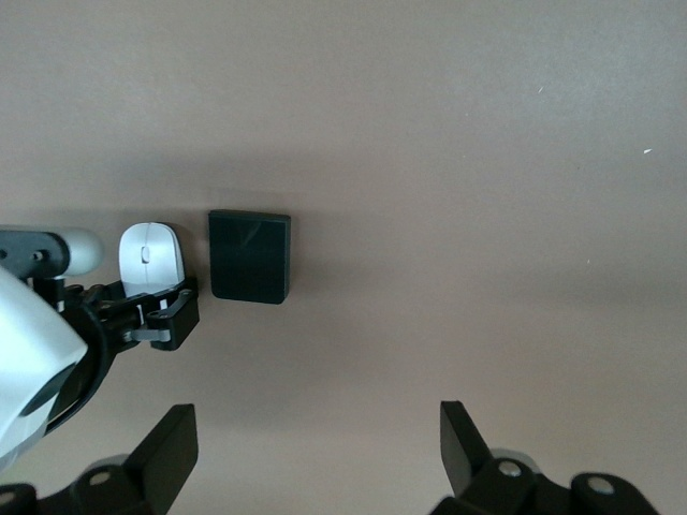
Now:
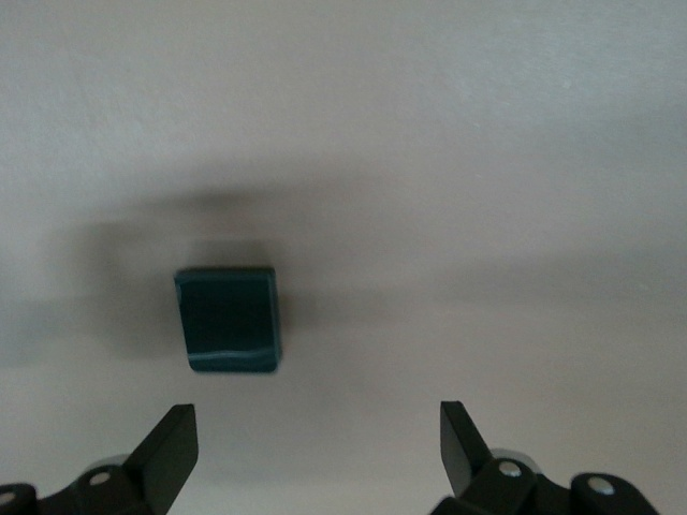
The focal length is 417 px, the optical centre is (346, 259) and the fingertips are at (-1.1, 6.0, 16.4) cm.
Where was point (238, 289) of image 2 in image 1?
[259, 229]
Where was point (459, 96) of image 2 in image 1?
[454, 89]
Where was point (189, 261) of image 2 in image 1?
[220, 203]
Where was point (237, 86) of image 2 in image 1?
[277, 63]
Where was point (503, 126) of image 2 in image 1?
[488, 118]
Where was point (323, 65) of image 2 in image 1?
[348, 53]
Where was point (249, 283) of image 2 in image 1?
[269, 224]
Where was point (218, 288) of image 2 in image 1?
[243, 226]
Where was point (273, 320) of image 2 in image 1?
[285, 260]
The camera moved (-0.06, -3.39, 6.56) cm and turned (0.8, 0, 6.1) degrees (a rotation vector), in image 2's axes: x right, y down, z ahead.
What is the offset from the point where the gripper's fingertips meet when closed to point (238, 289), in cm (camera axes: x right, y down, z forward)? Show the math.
In image 1: (259, 229)
Lens distortion: small
Without the rotation = (259, 229) rotated by (-0.8, 0, -6.1) degrees = (257, 244)
Disparity in y = 244 − 289 = -45 px
Pixels from centre = 244 − 259 = -15 px
Depth = (focal length × move down − pixels from centre × move ahead) ÷ disparity = (417 × (-3.39) − (-15) × 6.56) ÷ (-45) = (-1413.63 − (-98.4)) ÷ (-45) = -1315.23 ÷ (-45) = 29.2 cm
Right of the camera = (x − centre x) × depth ÷ focal length = (238 − 346) × 29.2 ÷ 417 = -7.6 cm
Down from the camera = (y − centre y) × depth ÷ focal length = (289 − 259) × 29.2 ÷ 417 = 2.1 cm
Offset = (right, down, depth) − fingertips = (-7.6, 2.1, 29.2) − (-1.1, 6.0, 16.4) = (-6.5, -3.9, 12.8) cm
Between the fingers? no
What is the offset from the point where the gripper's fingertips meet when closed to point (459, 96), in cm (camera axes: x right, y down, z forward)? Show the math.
In image 1: (454, 89)
Lens distortion: small
Without the rotation = (454, 89) rotated by (-0.8, 0, -6.1) degrees = (435, 85)
Disparity in x = 435 − 459 = -24 px
Pixels from centre = 435 − 346 = 89 px
Depth = (focal length × move right − pixels from centre × move ahead) ÷ disparity = (417 × (-0.06) − 89 × 6.56) ÷ (-24) = (-25.02 − 583.84) ÷ (-24) = -608.86 ÷ (-24) = 25.4 cm
Right of the camera = (x − centre x) × depth ÷ focal length = (459 − 346) × 25.4 ÷ 417 = 6.9 cm
Down from the camera = (y − centre y) × depth ÷ focal length = (96 − 259) × 25.4 ÷ 417 = -9.9 cm
Offset = (right, down, depth) − fingertips = (6.9, -9.9, 25.4) − (-1.1, 6.0, 16.4) = (8.0, -15.9, 9.0) cm
Between the fingers? no
